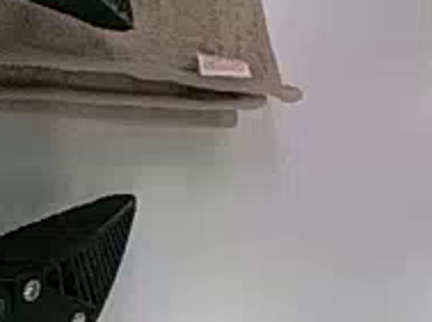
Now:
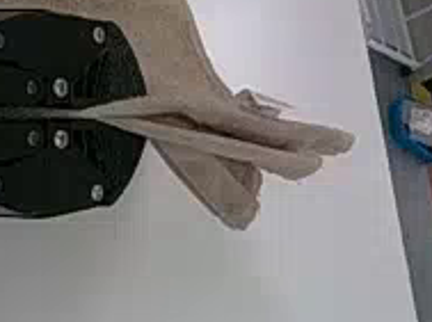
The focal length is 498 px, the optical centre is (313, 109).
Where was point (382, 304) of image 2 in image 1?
out of view
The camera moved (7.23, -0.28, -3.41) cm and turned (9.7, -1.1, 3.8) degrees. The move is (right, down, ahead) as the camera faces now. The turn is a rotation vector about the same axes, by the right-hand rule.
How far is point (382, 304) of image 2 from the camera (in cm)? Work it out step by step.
Match in image 1: out of view, so can't triangulate
Depth by eye ~ 41.7 cm
